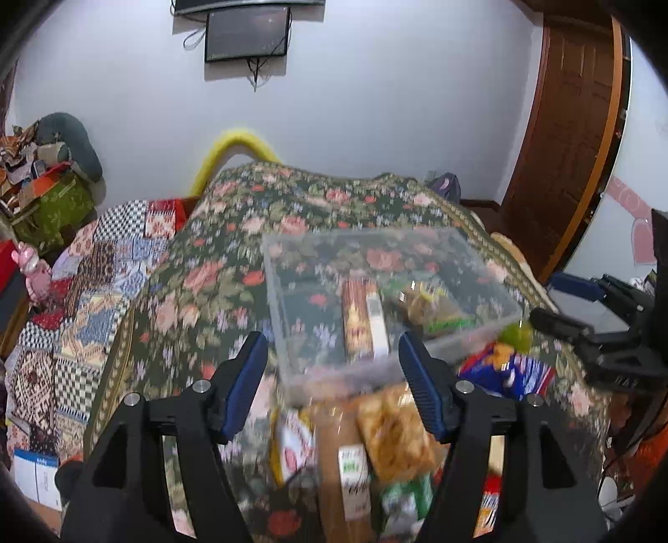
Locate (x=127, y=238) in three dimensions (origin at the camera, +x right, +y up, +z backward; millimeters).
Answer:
(-656, 99, -612)

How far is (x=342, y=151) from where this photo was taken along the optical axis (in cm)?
138.6

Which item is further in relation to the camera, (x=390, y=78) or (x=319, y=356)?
(x=390, y=78)

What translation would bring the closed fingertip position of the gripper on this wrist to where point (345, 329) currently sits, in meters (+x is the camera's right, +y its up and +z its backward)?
(0.011, -0.025, -0.122)

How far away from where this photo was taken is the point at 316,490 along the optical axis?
0.499 feet

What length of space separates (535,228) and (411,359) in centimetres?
220.3

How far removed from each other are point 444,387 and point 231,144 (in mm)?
1406

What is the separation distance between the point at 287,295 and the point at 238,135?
1205 millimetres

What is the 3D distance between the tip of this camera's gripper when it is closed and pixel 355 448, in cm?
9.3

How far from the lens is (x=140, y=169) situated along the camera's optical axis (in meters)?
1.044

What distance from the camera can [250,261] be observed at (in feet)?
1.116

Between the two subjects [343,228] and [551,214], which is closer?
[343,228]

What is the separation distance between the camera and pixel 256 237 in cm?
38.0

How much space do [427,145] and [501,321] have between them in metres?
1.609

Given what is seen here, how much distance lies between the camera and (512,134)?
1.528 m

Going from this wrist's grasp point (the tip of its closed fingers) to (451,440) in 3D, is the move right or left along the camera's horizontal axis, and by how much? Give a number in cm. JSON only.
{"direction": "right", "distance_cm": 3.4}

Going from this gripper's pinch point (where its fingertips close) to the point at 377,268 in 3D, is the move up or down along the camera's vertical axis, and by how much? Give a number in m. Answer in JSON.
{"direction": "up", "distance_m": 0.037}

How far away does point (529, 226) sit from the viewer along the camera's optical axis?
1639mm

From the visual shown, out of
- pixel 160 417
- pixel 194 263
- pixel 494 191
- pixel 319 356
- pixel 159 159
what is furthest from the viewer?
pixel 494 191

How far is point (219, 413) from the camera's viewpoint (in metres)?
0.062

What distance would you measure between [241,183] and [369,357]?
1.502 ft

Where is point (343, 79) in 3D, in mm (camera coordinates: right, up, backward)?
(47, 1006, -1082)

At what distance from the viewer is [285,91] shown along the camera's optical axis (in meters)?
1.058

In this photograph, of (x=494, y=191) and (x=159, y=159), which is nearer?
(x=159, y=159)

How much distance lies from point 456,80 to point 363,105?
0.693m

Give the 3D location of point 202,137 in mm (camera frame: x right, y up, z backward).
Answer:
(-691, 689, -1079)

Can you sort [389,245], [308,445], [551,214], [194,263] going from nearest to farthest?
1. [308,445]
2. [389,245]
3. [194,263]
4. [551,214]
